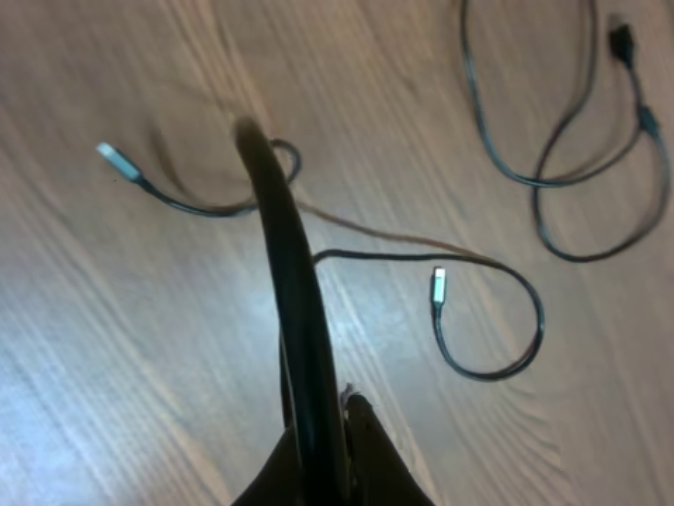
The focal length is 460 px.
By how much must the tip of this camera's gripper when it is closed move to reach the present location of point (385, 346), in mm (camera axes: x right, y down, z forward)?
(41, 46, 297)

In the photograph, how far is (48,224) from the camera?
332 millimetres

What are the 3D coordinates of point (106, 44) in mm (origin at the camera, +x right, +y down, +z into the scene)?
(-165, -149, 327)

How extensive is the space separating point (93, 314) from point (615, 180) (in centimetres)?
46.3

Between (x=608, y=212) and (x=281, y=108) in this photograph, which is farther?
(x=608, y=212)

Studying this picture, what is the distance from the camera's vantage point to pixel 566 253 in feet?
1.366

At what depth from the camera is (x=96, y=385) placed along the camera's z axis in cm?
35.0

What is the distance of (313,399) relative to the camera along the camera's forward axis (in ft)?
0.217

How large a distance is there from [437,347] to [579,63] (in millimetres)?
281

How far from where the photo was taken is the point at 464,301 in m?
0.402

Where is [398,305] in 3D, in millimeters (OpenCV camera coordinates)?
(52, 45, 390)

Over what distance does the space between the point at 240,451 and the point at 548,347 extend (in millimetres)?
292

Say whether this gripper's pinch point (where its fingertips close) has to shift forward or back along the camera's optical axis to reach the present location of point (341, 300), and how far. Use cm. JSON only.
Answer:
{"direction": "forward", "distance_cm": 28.5}

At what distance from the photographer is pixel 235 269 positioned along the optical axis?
361 mm

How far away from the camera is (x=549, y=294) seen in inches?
16.46

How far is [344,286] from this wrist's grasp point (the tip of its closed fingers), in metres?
0.284

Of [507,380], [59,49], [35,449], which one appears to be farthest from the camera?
[507,380]

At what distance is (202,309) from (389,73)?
0.240 m

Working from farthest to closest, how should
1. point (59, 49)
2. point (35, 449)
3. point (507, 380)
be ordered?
point (507, 380) > point (35, 449) > point (59, 49)

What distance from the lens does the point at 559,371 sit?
1.410 feet

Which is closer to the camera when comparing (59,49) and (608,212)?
(59,49)

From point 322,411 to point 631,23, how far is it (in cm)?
48.7

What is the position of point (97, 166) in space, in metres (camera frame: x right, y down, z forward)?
(-0.175, -0.063, 0.334)

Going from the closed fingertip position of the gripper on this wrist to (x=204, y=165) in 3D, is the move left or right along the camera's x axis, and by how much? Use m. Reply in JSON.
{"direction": "left", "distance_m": 0.101}

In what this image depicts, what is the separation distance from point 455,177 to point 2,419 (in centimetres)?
40.1

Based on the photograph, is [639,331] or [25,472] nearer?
[25,472]

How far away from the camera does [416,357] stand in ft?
1.307
